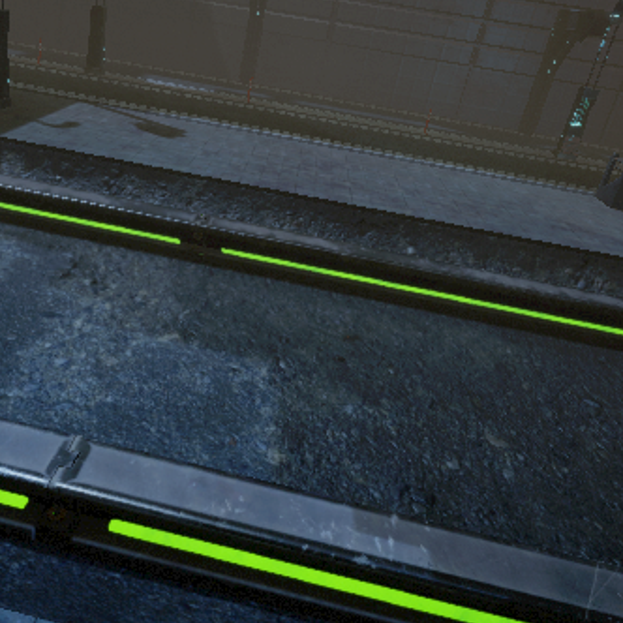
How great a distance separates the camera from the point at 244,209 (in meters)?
12.8

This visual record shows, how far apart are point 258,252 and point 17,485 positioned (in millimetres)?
7087

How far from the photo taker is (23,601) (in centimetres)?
483

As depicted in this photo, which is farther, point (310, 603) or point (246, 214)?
point (246, 214)

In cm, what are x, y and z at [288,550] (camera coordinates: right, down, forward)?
(-26, 199, 552)

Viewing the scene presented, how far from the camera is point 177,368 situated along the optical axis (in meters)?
8.41

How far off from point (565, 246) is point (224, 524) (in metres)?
10.4

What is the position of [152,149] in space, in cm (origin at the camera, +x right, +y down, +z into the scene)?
(-385, -395, 1372)

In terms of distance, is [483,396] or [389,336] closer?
[483,396]

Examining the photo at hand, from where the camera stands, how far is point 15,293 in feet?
29.6

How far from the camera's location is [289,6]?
23863mm

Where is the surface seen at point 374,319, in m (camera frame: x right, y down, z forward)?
(1.02, 0.07, 11.00)

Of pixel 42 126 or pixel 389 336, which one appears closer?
pixel 389 336

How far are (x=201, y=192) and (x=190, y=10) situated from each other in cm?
1554

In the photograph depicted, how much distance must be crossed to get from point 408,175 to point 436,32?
11.8 meters

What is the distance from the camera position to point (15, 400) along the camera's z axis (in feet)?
23.2

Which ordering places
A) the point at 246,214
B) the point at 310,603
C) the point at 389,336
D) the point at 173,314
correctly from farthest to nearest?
the point at 246,214, the point at 389,336, the point at 173,314, the point at 310,603

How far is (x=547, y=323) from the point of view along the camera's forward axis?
12.0 meters

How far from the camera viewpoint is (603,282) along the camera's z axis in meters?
13.4

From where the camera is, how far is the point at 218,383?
8.36m

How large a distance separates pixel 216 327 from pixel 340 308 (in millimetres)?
2529

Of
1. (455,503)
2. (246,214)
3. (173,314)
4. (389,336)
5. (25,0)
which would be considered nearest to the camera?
(455,503)

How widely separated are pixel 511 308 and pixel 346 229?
3.50 metres
